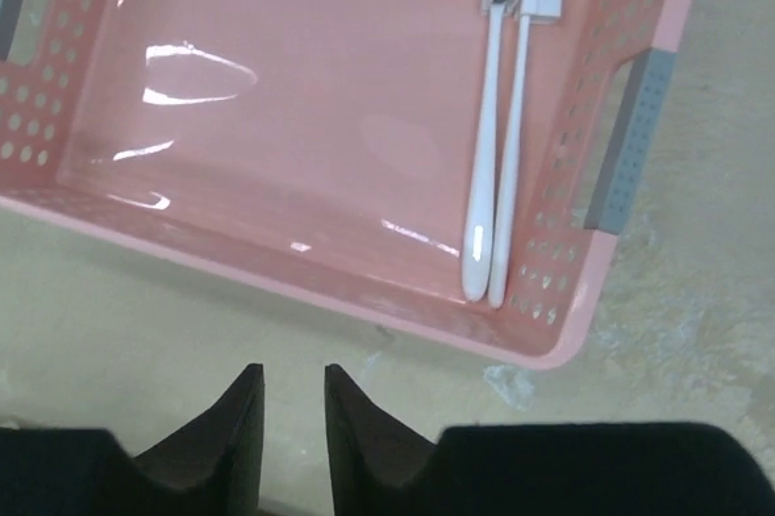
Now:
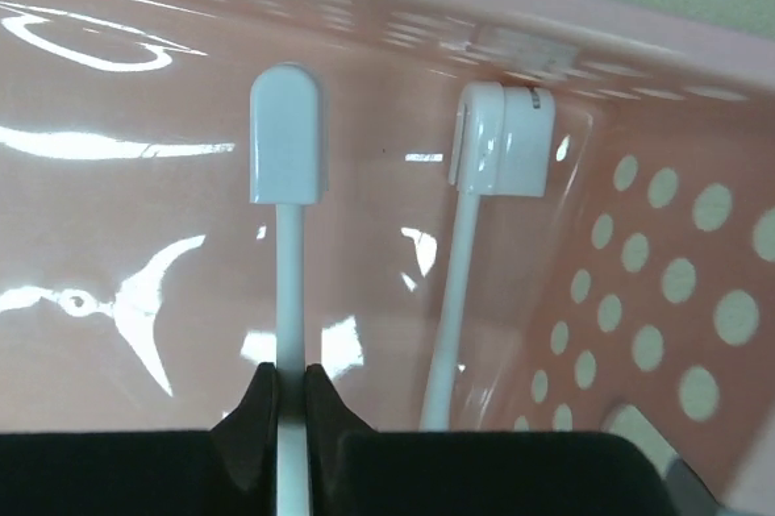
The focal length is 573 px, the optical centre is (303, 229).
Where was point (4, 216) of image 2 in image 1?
[281, 49]
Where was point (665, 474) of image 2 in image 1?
on the gripper
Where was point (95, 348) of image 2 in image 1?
[317, 127]
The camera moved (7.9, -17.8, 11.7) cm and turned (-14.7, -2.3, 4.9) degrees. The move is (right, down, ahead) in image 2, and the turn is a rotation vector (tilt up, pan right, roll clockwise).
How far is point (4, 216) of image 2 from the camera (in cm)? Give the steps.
Match in image 1: (281, 49)
Lens distortion: small
Corrected for the turn = (281, 49) rotated by (14.7, 2.3, -4.9) degrees = (279, -128)
Shift in y = -128 - 216 = -344 px
Pixels from centre = -128 - 229 = -357 px
Depth = (focal length * move down - pixels from centre * move ahead) / shift = (573 * (-17.8) - (-357) * 11.7) / (-344) = (-10199.4 - (-4176.9)) / (-344) = -6022.5 / (-344) = 17.5 cm
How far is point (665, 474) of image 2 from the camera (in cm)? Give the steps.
Match in image 1: it moves with the camera, so can't triangulate
Estimated depth ≈ 3.2 cm
